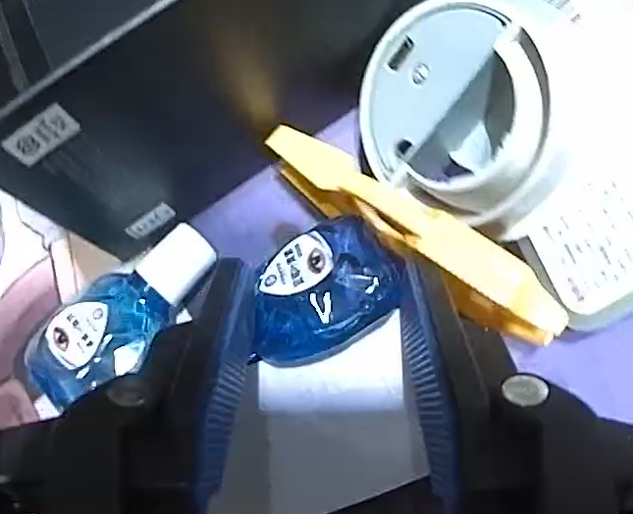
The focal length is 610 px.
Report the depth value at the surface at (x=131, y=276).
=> about 14.2 cm
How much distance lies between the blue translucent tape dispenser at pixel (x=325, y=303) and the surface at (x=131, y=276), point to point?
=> about 4.8 cm
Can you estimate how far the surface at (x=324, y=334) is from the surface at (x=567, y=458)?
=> about 6.7 cm
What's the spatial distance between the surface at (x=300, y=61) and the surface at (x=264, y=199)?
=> about 4.4 cm
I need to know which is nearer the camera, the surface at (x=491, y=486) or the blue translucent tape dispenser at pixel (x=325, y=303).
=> the surface at (x=491, y=486)
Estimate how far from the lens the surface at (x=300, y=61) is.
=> about 12.0 cm
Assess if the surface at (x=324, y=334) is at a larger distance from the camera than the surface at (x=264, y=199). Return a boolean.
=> false
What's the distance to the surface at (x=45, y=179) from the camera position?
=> about 10.5 cm
